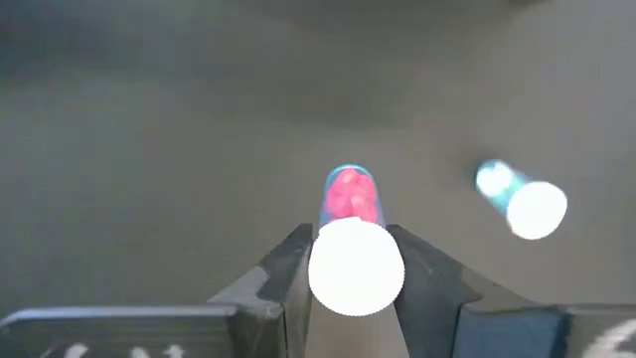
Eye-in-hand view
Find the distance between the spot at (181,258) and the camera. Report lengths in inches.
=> 11.2 in
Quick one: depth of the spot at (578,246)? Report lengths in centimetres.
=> 24.7 cm
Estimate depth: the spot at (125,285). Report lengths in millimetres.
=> 300 mm
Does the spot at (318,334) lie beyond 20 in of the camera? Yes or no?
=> no
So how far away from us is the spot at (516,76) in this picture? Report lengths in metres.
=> 0.211 m
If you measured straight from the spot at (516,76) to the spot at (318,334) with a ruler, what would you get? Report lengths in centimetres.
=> 26.1 cm
